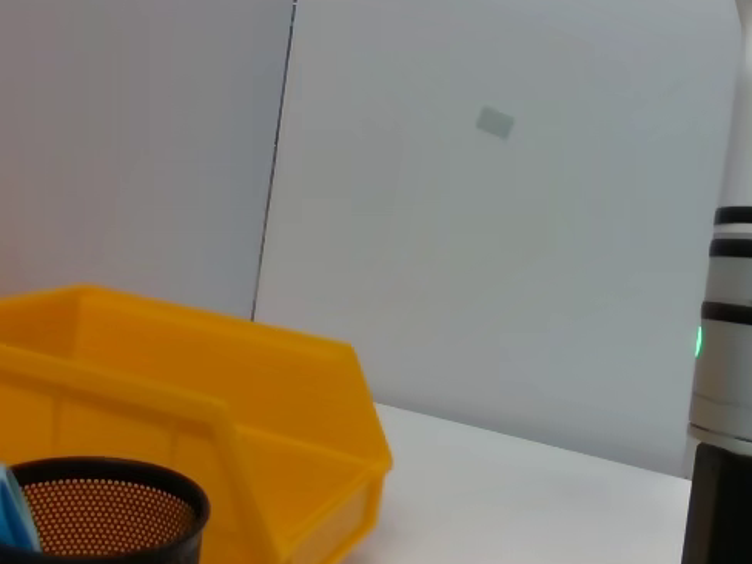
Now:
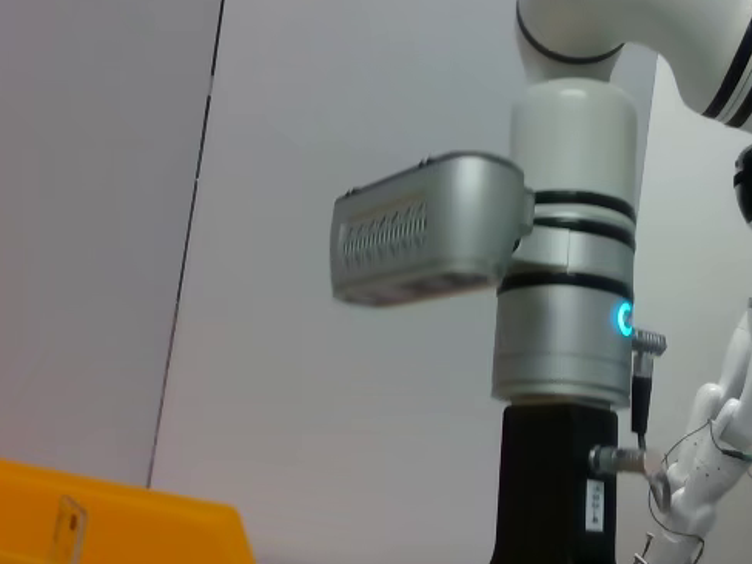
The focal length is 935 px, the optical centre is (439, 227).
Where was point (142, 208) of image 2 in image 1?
[242, 49]
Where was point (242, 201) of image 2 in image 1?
[340, 43]
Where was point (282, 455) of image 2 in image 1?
[380, 297]
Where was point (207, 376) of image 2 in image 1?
[306, 219]
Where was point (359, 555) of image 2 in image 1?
[455, 394]
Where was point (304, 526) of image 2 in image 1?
[401, 364]
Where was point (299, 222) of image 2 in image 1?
[398, 66]
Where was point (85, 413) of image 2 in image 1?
[194, 251]
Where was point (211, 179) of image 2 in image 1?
[308, 19]
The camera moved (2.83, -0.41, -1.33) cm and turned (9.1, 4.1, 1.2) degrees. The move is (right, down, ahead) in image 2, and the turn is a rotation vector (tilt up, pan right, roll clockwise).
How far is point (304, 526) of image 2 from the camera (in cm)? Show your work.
Same point in image 1: (401, 364)
Lens distortion: small
Corrected for the turn = (401, 364) rotated by (-9.1, -4.1, -1.2) degrees = (335, 523)
Disparity in x = 335 − 304 = 31 px
Pixels from centre = 335 − 439 = -104 px
Depth = (focal length × move right − pixels from centre × move ahead) / disparity = (935 × 2.83 − (-104) × (-1.33)) / 31 = (2646.05 − 138.32) / 31 = 2507.73 / 31 = 80.9 cm
